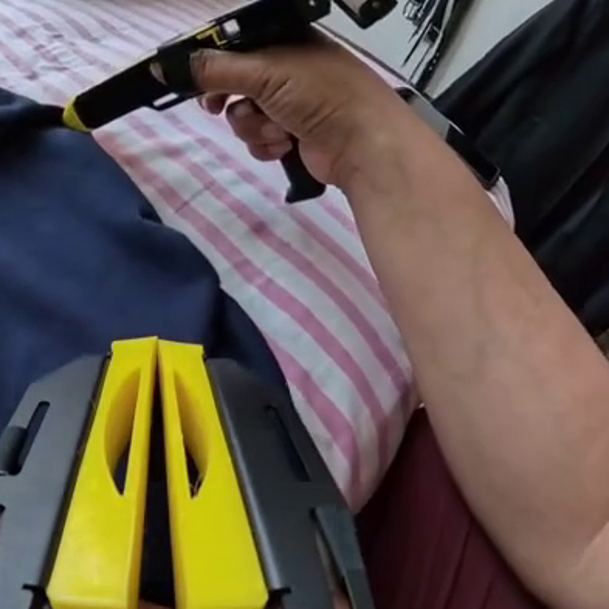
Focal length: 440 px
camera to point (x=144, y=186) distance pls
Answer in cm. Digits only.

43.3

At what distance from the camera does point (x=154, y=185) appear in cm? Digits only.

44.0

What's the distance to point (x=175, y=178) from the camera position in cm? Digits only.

45.9

